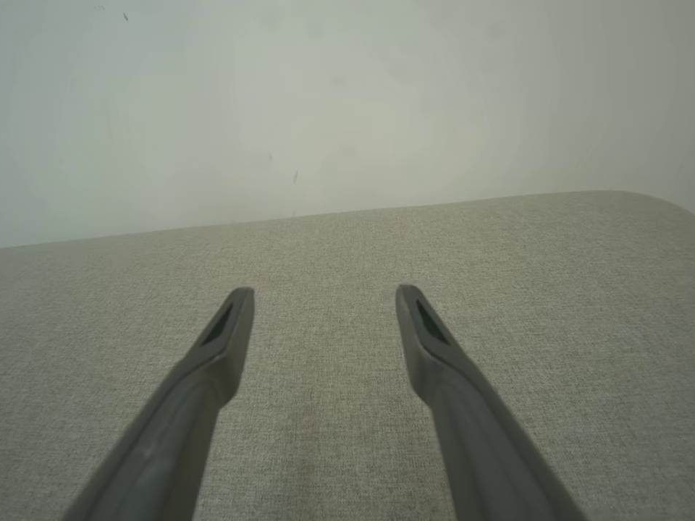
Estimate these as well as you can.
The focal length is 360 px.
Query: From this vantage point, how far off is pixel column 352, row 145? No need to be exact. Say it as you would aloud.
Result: Fifty-two centimetres
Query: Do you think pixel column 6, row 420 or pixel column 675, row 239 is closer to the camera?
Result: Pixel column 6, row 420
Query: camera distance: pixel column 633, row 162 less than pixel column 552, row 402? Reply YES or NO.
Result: NO
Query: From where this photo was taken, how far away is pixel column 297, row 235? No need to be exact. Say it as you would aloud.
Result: Thirty-six centimetres
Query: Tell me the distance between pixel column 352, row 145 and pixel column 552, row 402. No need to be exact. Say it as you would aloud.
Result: Forty-three centimetres
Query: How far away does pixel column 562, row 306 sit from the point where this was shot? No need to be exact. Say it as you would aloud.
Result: Twenty-four centimetres
